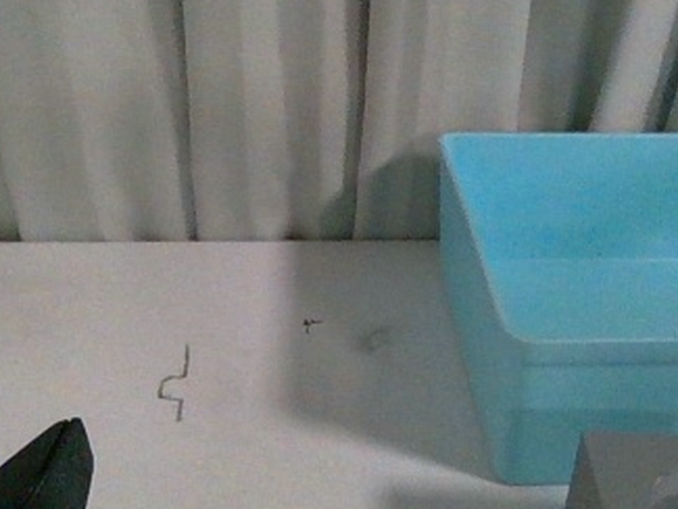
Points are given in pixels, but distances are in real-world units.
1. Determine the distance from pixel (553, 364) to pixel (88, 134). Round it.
37 centimetres.
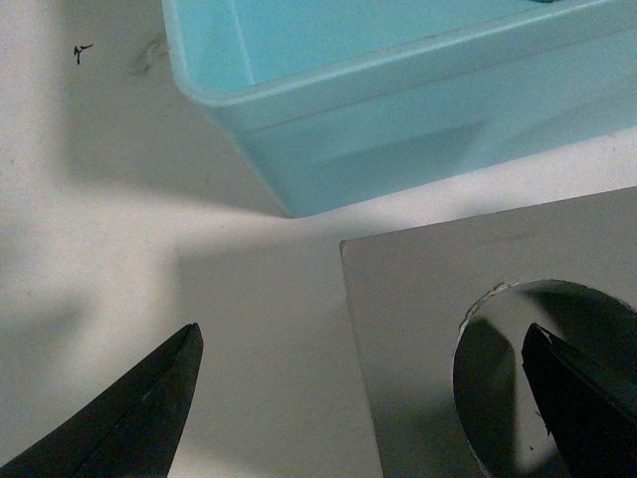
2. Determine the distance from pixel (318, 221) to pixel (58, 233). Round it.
14 centimetres.
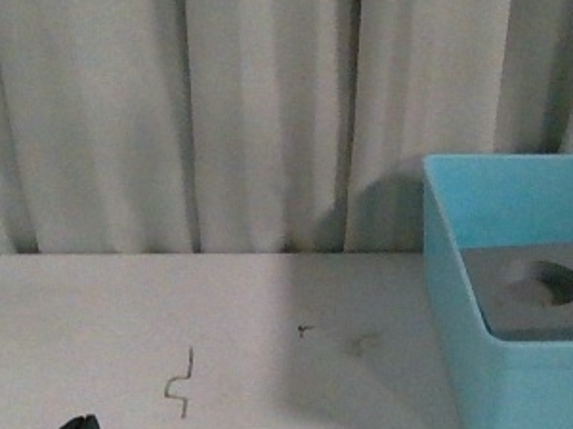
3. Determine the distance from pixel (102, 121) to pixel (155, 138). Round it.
4 centimetres.
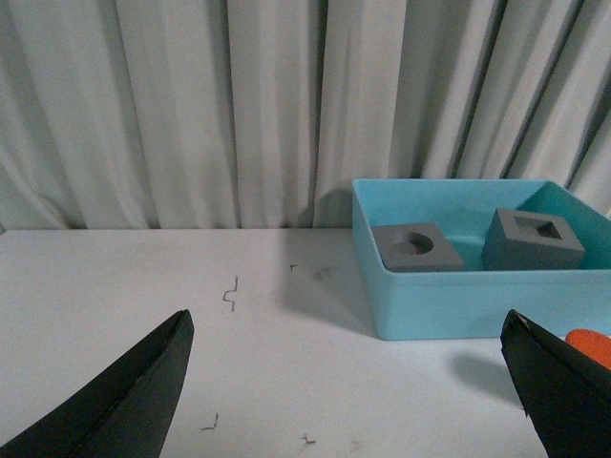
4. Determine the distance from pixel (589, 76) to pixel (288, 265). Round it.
49 centimetres.
